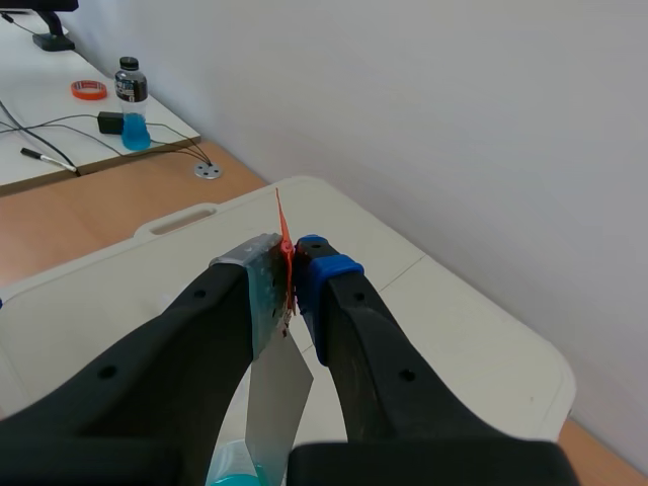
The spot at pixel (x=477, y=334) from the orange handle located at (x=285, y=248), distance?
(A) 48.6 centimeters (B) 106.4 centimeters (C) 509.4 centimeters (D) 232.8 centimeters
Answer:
(A)
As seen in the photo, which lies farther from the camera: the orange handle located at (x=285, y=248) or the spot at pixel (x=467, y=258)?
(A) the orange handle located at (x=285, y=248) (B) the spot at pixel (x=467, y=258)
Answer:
(B)
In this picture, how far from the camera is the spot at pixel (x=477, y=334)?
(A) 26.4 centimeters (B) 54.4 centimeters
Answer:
(B)
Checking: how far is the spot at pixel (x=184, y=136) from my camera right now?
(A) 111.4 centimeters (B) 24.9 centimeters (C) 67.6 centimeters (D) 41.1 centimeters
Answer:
(A)
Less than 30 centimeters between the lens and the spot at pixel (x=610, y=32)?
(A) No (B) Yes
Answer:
(A)
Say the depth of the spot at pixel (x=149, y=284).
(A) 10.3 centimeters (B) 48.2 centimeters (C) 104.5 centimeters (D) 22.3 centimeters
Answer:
(B)
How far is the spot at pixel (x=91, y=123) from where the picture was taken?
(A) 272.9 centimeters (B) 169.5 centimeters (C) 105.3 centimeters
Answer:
(C)
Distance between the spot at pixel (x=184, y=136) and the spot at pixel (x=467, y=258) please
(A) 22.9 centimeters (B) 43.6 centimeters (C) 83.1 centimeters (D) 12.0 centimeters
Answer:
(C)
